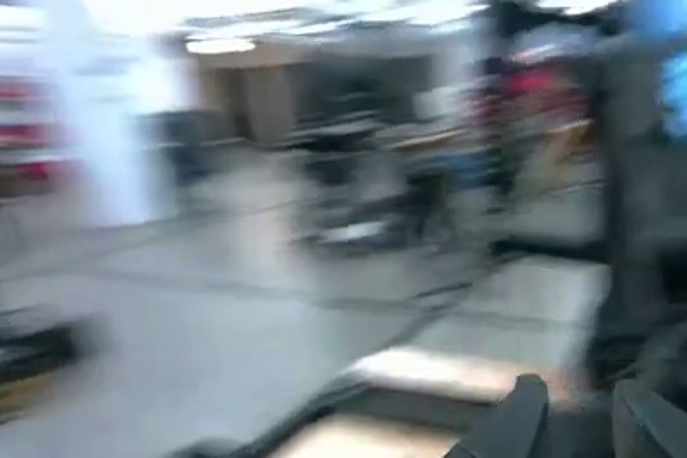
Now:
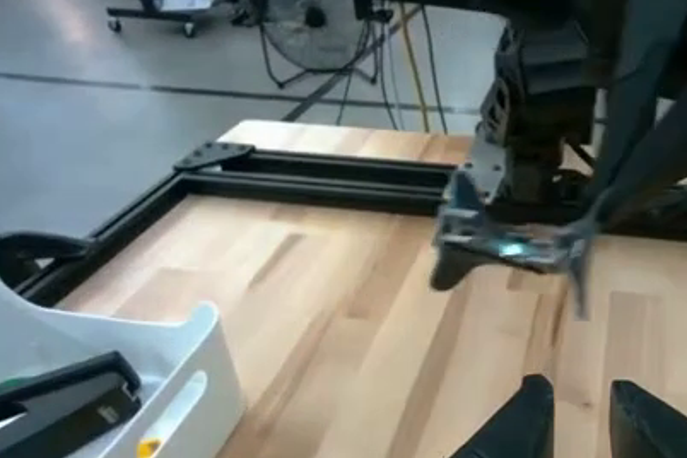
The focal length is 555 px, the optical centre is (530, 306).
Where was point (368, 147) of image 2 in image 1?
[482, 378]
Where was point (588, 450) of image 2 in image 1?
out of view
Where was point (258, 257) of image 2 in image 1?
out of view
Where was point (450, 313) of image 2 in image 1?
out of view
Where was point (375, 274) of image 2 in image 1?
out of view
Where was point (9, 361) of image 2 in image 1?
out of view
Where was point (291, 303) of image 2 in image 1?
out of view
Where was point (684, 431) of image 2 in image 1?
on the gripper
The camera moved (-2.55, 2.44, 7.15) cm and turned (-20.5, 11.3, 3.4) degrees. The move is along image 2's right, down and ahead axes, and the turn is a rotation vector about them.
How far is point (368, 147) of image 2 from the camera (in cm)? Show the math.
In image 1: (482, 378)
Lens distortion: small
With the camera's turn undone = (482, 378) rotated by (20.5, -11.3, -3.4) degrees = (364, 182)
Disparity in y = 182 − 147 = 35 px
Pixels from centre = 182 − 306 = -124 px
Depth = (focal length × move down − pixels from centre × move ahead) / disparity = (555 × 2.44 − (-124) × 7.15) / 35 = (1354.2 − (-886.6)) / 35 = 2240.8 / 35 = 64.0 cm
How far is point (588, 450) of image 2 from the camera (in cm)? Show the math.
In image 1: out of view, so can't triangulate
Estimated depth ≈ 36.9 cm
